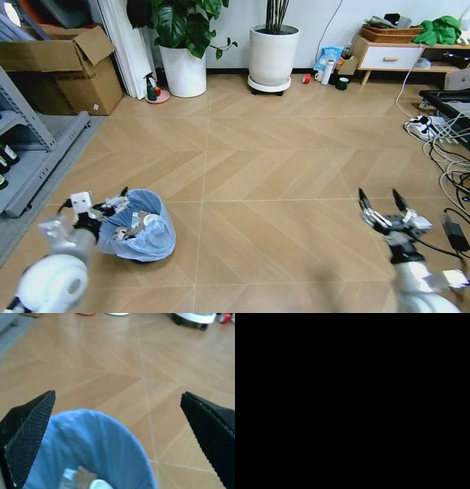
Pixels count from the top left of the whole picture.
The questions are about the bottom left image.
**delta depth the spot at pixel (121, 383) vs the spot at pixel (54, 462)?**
468 mm

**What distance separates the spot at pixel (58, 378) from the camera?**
774 mm

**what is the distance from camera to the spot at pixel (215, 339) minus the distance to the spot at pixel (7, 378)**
684 mm

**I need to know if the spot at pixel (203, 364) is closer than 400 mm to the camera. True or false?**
false

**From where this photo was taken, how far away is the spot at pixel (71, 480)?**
380 mm

